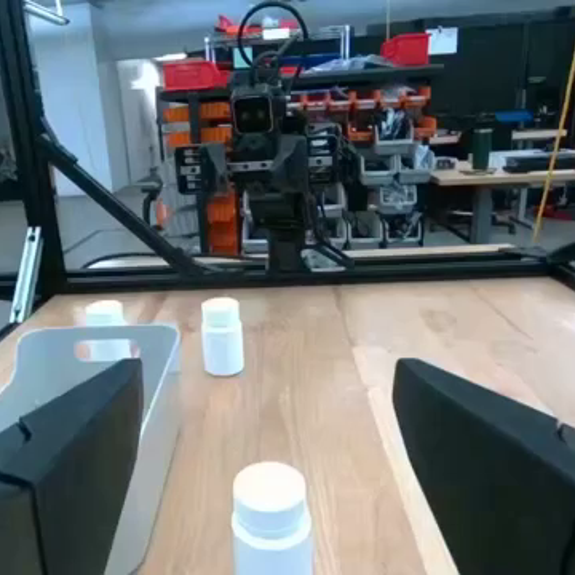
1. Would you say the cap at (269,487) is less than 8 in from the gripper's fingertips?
yes
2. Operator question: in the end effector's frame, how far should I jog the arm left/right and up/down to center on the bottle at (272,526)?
0.6 in to the right; 5.2 in down
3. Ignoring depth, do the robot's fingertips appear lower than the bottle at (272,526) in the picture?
no
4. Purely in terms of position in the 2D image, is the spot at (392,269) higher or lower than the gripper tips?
higher
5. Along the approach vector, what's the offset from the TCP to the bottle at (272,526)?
about 3.5 in
